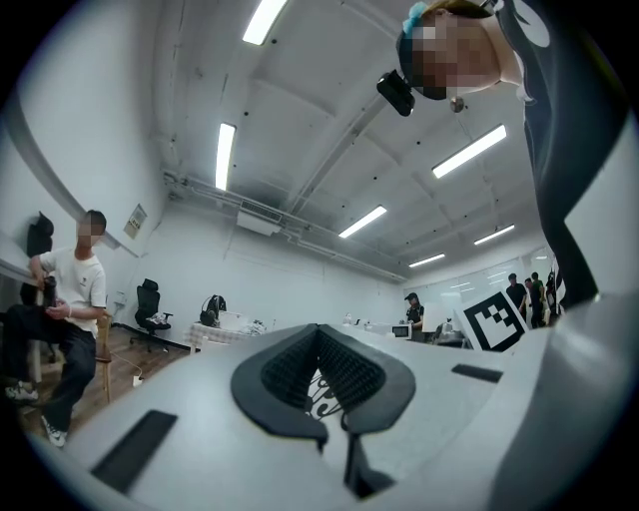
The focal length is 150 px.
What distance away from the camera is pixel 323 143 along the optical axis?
2145 millimetres

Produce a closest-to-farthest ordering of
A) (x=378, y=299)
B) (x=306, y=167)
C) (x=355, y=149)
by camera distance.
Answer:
(x=355, y=149), (x=306, y=167), (x=378, y=299)

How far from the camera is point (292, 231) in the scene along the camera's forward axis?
3617mm

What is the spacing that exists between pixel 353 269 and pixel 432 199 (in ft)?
10.40

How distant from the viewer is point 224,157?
5.545 feet

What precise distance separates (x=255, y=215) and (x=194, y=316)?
2520mm

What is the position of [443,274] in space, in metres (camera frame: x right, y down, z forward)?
(4.634, 0.863, 4.565)

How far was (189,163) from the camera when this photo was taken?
2164 mm

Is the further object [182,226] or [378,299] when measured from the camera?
[378,299]

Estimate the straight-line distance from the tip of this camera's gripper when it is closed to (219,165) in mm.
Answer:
2608

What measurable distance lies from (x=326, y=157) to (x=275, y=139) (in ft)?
3.01

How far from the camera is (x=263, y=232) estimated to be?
353.4 cm

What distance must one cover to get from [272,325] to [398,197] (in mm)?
4239

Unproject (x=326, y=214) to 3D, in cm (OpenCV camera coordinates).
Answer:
(23.6, -101.9, 397.6)

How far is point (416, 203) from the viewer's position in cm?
327.6

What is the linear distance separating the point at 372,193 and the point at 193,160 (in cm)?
384.7

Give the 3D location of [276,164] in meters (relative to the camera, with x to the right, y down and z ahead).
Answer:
(-0.792, -1.649, 2.536)

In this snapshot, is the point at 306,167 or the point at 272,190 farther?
the point at 272,190

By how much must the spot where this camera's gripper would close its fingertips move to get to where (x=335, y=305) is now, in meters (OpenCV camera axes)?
(0.506, 1.526, 4.084)

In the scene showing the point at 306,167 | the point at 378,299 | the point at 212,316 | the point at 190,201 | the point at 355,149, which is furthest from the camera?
the point at 378,299

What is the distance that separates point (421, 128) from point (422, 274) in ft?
17.33

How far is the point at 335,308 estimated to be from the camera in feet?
13.65

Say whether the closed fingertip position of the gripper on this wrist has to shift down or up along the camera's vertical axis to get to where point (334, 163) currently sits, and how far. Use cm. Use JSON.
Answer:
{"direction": "up", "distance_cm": 161.9}

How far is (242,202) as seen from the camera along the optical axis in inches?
109.79

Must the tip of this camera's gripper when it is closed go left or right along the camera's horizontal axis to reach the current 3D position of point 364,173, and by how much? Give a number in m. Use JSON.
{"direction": "right", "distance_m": 0.925}

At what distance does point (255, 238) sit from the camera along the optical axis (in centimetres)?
364.5

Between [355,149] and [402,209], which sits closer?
[355,149]
